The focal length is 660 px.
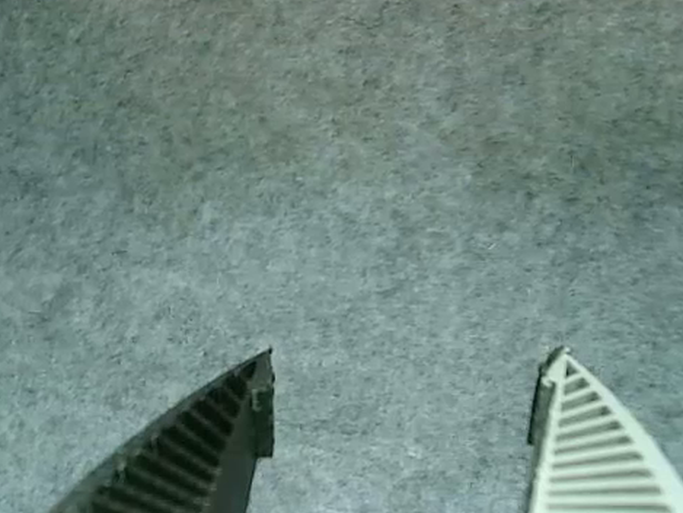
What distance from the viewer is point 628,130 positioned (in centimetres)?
24.6

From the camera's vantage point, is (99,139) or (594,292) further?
(99,139)

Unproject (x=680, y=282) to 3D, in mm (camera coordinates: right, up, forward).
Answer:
(119, -9, 238)

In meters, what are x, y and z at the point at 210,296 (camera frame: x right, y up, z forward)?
(-0.052, -0.016, 0.256)

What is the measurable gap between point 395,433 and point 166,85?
0.165m

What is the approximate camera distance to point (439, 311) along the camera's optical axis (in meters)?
0.246

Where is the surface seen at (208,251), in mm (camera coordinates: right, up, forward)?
(-53, 2, 259)

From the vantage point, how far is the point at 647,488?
3.53 inches

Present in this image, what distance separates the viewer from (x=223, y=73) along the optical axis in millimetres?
266

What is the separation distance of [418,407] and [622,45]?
15.2cm

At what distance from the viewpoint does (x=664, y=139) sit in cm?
24.4

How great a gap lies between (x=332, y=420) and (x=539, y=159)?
123 mm

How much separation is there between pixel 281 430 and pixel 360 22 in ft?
0.529

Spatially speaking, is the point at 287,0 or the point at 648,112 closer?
the point at 648,112

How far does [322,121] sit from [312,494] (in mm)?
143

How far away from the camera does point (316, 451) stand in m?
0.245

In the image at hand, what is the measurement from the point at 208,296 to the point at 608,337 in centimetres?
14.8

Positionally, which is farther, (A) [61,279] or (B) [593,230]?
(A) [61,279]

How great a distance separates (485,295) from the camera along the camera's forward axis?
245 millimetres

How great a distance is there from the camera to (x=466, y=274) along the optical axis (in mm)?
246

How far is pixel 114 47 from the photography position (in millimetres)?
273
